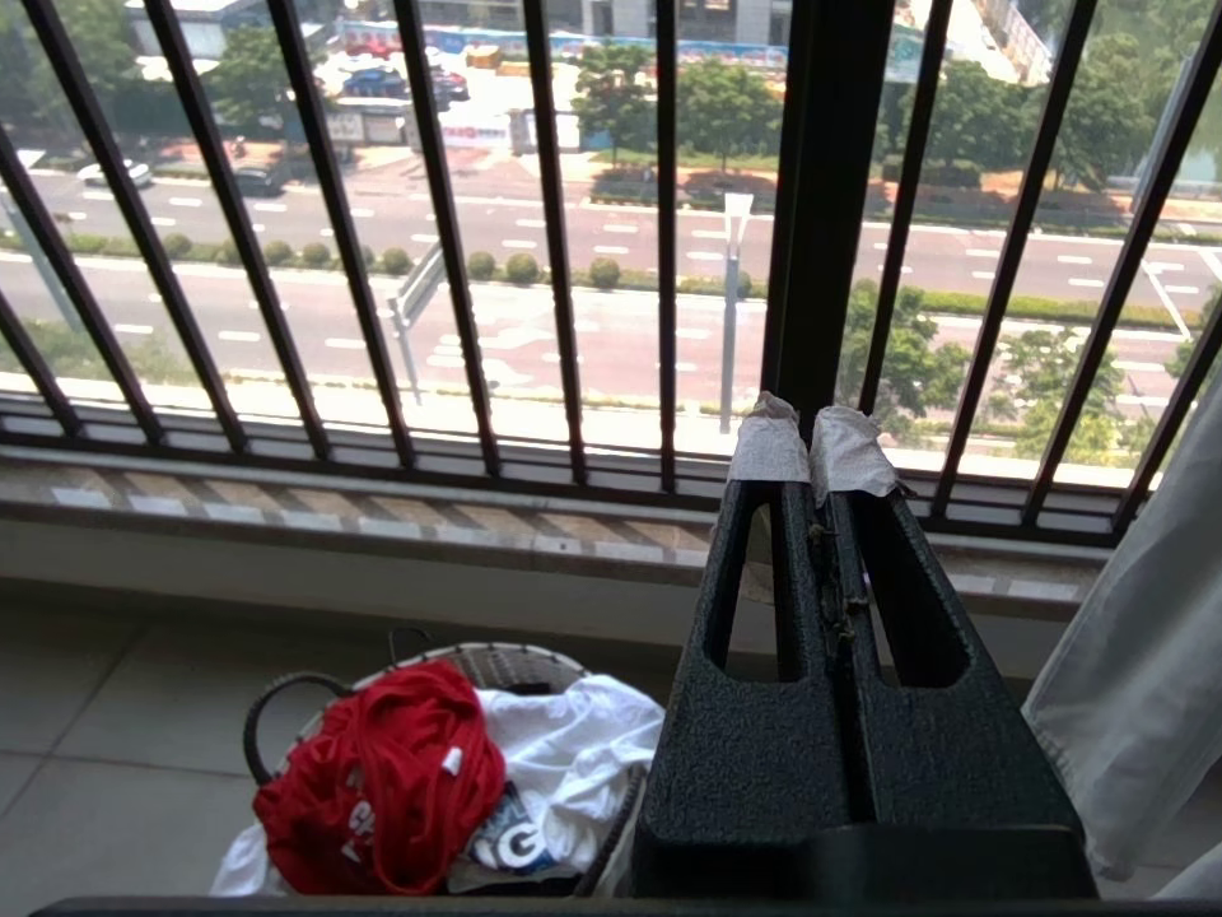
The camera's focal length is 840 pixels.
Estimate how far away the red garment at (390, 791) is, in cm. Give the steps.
True size ≈ 18.3 cm
Endpoints: (321, 730), (460, 852)
Apparent size = √((460 − 321)² + (852 − 730)²) = 185 px
Distance from the camera = focal length × true size ÷ apparent size = 840 × 18.3 ÷ 185 = 83.1 cm
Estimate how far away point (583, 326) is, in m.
1.090
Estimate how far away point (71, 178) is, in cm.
101.9
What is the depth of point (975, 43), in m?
0.809
